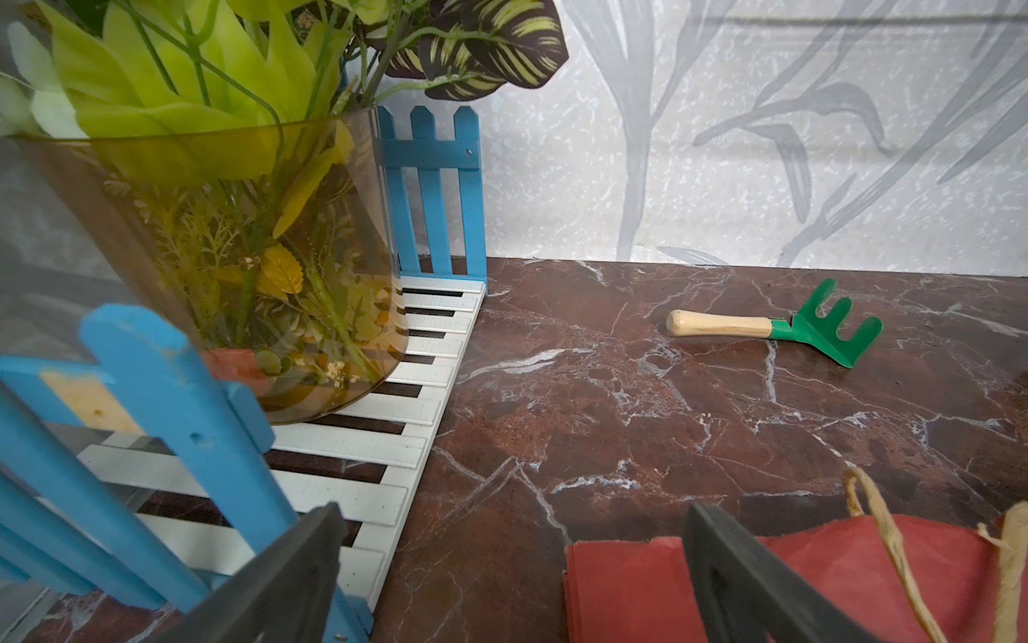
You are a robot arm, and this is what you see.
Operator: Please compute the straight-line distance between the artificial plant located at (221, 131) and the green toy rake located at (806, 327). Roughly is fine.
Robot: ~441 mm.
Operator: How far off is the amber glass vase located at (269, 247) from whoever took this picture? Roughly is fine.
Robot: ~196 mm.
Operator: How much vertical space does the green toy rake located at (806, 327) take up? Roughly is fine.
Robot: ~23 mm.
